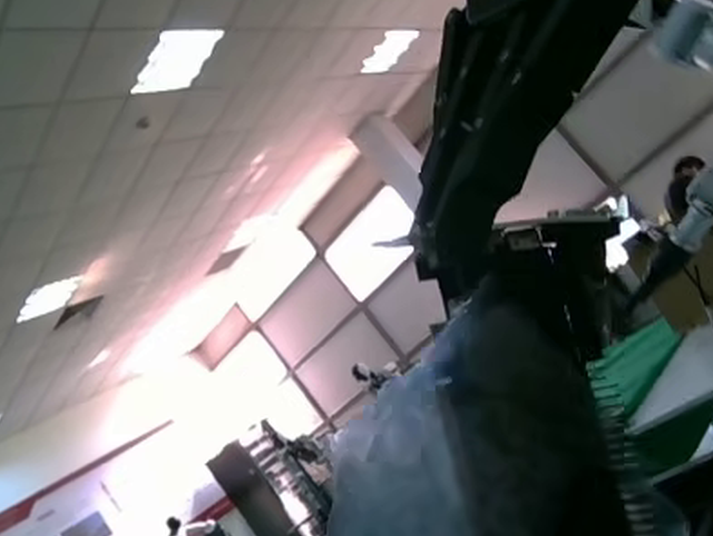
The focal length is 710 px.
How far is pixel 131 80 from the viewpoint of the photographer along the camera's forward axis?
15.141 ft

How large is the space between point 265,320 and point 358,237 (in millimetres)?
1666

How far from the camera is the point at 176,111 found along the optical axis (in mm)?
5225

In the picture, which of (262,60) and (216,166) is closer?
(262,60)

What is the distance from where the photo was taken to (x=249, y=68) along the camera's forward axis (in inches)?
215.13

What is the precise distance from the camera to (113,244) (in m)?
6.109

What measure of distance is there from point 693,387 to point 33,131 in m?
4.039

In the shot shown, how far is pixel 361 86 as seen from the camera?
7001 mm

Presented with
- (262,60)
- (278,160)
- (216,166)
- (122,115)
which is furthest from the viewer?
(278,160)

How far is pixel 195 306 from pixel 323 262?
5.419 feet

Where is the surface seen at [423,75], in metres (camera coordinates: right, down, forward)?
(0.699, -2.037, 7.802)

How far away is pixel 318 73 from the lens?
6.227 m

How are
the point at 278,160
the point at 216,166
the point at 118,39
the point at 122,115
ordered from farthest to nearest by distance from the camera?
the point at 278,160 → the point at 216,166 → the point at 122,115 → the point at 118,39

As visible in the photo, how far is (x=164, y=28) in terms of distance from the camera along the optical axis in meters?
4.419

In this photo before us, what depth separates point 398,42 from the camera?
6.786m

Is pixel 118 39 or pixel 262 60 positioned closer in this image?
pixel 118 39

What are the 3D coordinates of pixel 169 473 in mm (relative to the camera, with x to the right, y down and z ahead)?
(-2230, 2446, 8219)

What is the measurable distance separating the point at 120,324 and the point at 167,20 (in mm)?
4057

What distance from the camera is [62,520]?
24.080 feet

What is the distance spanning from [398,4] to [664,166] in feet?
9.102

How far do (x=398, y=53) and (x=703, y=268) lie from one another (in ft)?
18.333

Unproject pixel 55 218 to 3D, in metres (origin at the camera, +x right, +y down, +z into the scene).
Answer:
(-2.257, -0.369, 5.201)

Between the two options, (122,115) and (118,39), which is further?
(122,115)
